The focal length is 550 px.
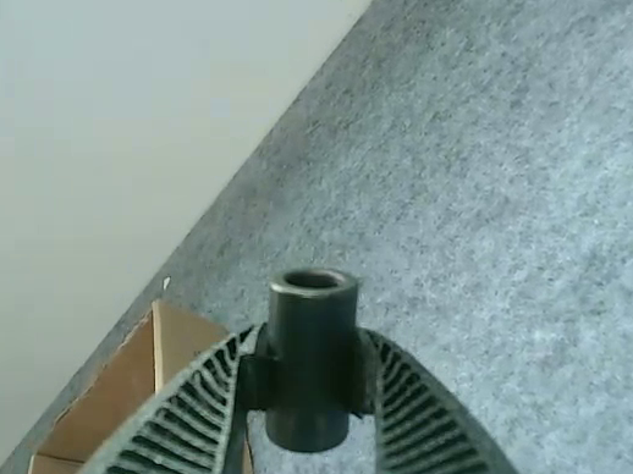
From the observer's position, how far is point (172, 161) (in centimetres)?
44.2

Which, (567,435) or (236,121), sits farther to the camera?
(236,121)

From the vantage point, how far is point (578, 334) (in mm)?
182

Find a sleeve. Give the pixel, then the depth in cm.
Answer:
[313,308], 11.4 cm

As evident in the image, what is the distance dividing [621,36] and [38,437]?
561mm

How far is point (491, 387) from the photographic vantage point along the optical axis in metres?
0.20

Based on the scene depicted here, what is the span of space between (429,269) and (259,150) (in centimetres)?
23.6

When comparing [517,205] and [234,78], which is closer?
[517,205]

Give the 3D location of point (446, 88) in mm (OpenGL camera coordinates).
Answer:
(71, 81, -297)

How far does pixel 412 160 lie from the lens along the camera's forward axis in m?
0.29

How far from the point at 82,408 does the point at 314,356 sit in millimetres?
300

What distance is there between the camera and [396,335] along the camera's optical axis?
24.6cm

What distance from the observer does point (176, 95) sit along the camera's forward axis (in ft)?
1.36

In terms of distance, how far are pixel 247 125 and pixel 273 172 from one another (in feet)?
0.18

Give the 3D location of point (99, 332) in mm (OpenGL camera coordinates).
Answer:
(-197, -87, -514)

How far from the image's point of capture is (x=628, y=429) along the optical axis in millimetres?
158

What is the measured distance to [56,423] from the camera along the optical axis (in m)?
0.36

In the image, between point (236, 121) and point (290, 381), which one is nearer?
point (290, 381)
